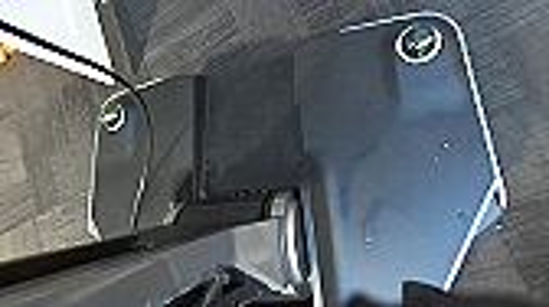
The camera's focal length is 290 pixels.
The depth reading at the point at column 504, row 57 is 45.4 cm.
